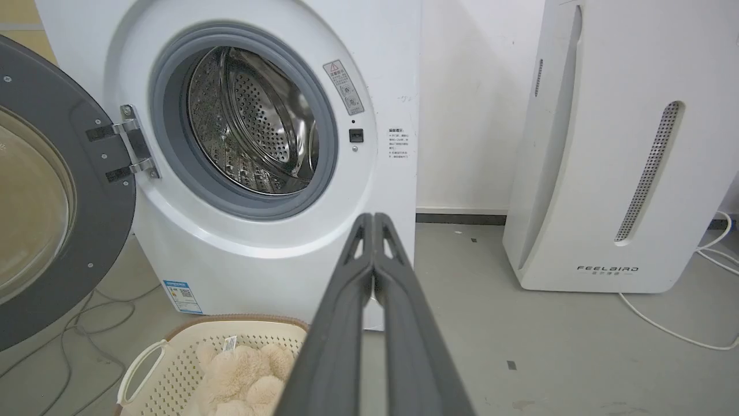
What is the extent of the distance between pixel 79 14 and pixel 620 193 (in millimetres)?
1024

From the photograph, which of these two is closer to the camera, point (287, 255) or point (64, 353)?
point (287, 255)

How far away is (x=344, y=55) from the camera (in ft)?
1.321

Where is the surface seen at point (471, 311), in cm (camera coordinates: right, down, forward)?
(26.7, 27.4, 72.8)

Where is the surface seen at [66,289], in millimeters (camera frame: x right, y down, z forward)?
(-502, 141, 450)

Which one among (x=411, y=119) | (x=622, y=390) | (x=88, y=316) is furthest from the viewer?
(x=88, y=316)

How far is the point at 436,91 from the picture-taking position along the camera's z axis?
2.842 ft

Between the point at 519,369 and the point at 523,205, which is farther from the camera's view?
the point at 523,205

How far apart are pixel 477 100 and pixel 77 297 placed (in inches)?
40.93

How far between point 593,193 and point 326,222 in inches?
21.92

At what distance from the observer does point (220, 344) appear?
55.5cm

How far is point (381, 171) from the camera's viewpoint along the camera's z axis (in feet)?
1.518

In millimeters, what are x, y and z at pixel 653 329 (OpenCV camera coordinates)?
(670, 292, 635)

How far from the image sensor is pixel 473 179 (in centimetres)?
97.8

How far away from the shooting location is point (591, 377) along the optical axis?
55.8cm

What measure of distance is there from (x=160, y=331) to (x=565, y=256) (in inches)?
40.94

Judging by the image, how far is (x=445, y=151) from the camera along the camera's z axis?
3.109 feet

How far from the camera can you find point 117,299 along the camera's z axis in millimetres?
838

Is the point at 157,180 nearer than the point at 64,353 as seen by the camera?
Yes

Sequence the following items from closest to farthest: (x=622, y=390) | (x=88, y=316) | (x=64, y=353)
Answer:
1. (x=622, y=390)
2. (x=64, y=353)
3. (x=88, y=316)

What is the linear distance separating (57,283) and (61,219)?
0.110 m

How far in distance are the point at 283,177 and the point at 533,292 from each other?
799 mm

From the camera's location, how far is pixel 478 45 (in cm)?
79.5
